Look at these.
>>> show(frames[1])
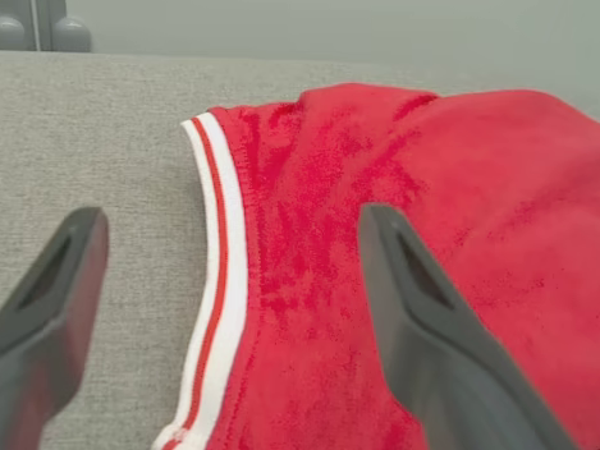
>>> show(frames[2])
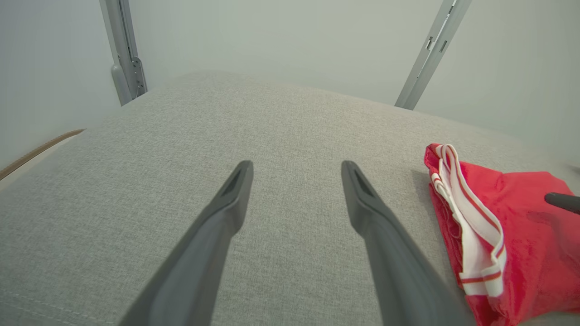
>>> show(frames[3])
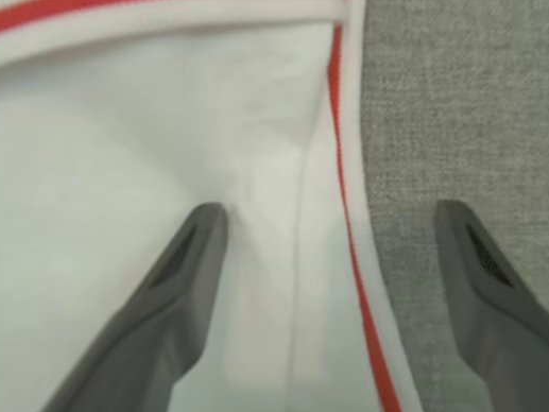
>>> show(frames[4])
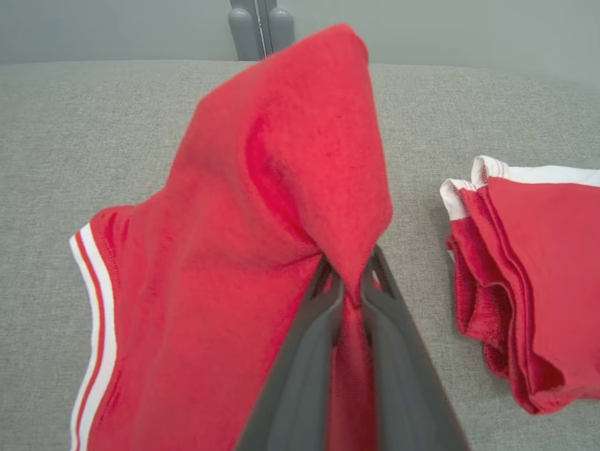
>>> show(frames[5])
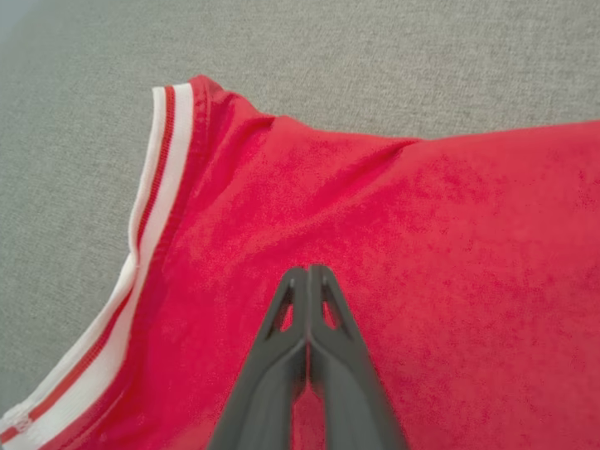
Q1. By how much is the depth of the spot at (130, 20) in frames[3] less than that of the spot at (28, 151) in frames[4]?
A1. 7.3 in

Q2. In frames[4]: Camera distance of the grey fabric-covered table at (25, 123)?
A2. 11.3 in

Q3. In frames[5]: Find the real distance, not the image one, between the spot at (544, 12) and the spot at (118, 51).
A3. 10.7 in

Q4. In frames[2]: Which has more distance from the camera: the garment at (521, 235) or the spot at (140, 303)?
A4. the garment at (521, 235)

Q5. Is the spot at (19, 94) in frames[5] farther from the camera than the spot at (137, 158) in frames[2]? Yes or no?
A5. yes

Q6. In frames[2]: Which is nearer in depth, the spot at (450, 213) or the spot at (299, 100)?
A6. the spot at (450, 213)

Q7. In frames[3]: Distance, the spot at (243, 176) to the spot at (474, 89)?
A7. 2.0 in

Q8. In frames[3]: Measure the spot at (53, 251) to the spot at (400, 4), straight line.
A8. 3.4 in

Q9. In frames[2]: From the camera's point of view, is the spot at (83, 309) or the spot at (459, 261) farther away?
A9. the spot at (459, 261)

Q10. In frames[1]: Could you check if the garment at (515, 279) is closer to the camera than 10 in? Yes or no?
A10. yes

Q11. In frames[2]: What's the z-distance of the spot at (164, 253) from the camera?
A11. 6.9 in

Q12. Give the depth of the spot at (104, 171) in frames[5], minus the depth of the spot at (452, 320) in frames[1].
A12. 6.1 in

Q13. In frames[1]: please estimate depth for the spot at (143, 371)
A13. 8.6 in

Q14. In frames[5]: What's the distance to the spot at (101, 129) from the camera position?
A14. 10.3 in

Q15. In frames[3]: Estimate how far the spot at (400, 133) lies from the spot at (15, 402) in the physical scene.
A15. 3.8 in

